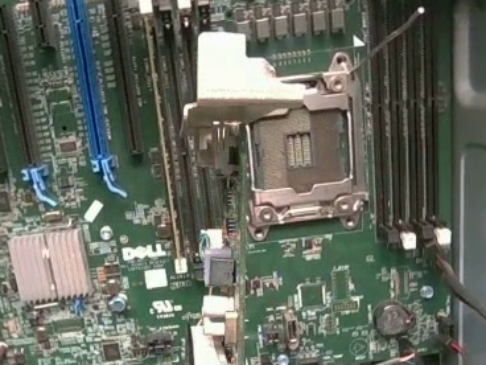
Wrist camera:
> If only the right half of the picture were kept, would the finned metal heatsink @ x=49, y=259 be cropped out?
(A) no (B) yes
(B)
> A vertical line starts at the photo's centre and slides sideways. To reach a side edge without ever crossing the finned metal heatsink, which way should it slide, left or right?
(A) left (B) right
(B)
